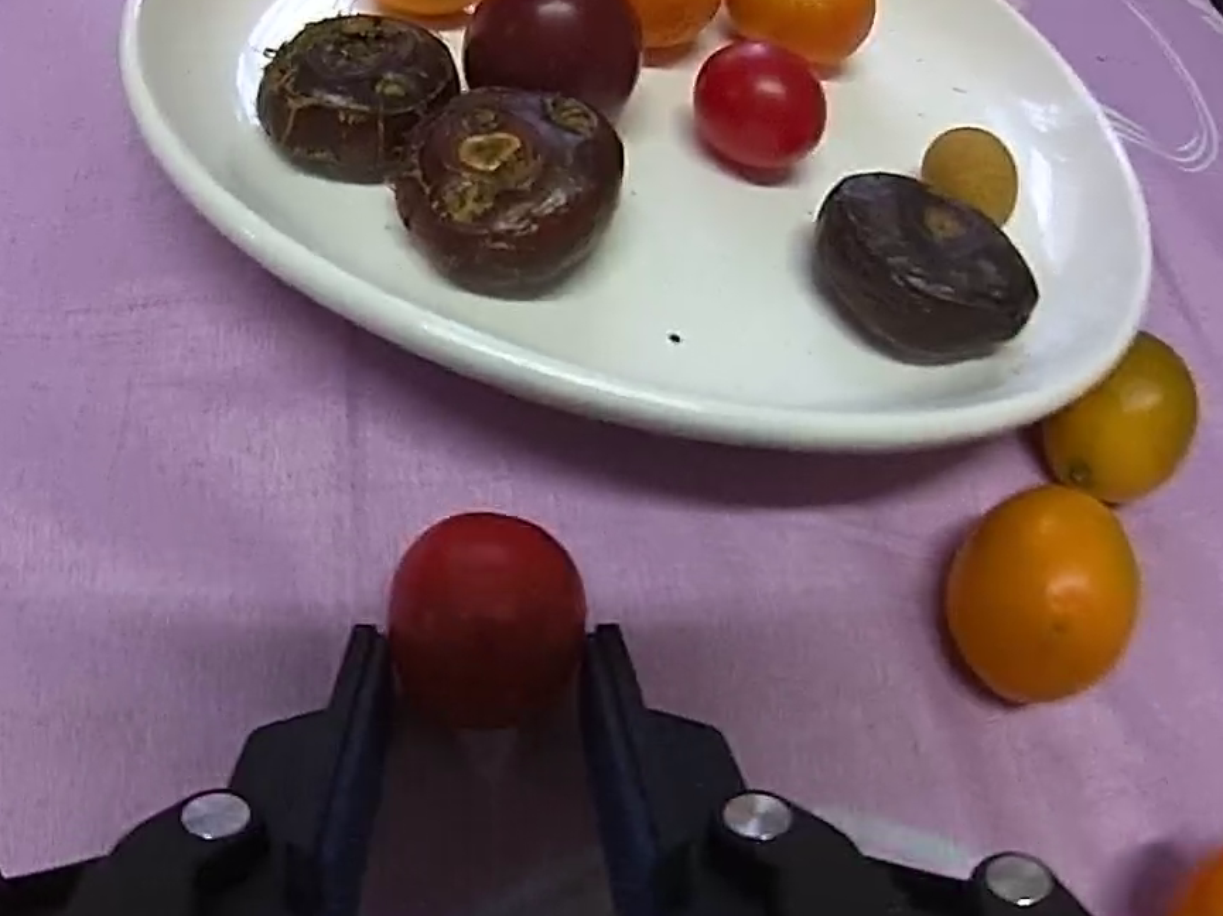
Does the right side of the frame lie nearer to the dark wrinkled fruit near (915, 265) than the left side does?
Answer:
yes
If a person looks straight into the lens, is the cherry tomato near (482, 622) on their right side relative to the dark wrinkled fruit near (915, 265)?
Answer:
yes
